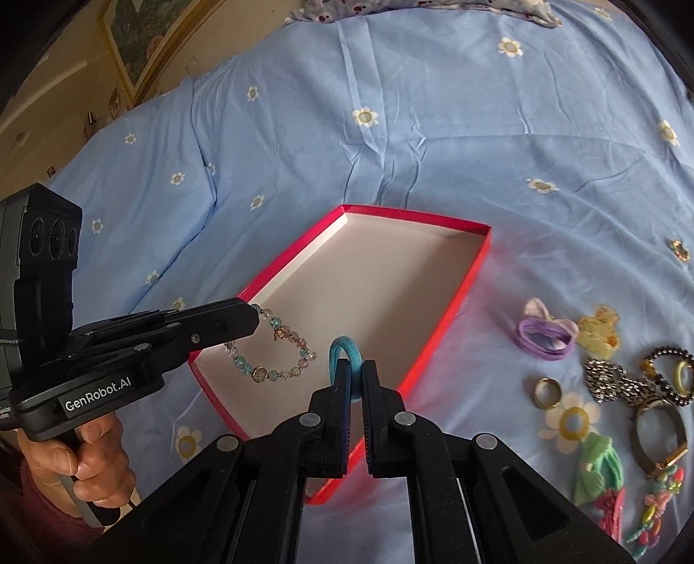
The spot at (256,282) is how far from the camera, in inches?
around 11.8 in
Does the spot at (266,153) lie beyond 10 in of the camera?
yes
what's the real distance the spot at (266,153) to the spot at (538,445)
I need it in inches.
around 27.8 in
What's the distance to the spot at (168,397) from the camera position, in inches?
around 10.1 in
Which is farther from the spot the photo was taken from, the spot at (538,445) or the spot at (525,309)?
the spot at (525,309)
